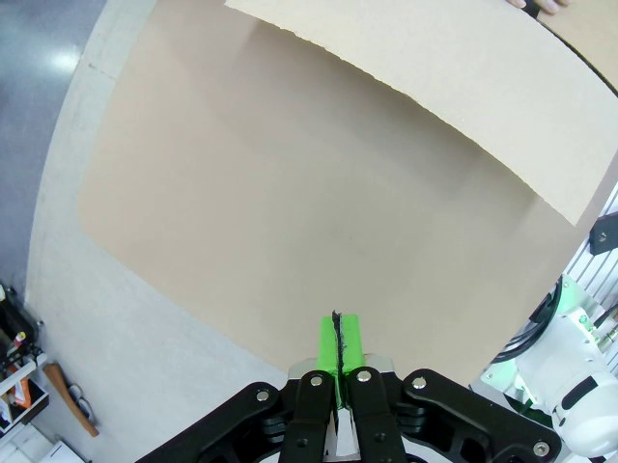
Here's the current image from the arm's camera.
Estimate depth: the spot at pixel (217, 105). Report lengths in m. 0.37 m.
I want to know how far the spot at pixel (24, 130) is from the camera. Report lengths in m. 1.48 m.
how far away is the spot at pixel (185, 64) from the camera in this shot
Report lengths in m. 0.36 m.
what is distance between the spot at pixel (137, 279) and the spot at pixel (217, 105)
Report lengths in m. 1.39 m.
Estimate how far from the lens the spot at pixel (142, 333) is. Report lengths in m. 1.59 m.
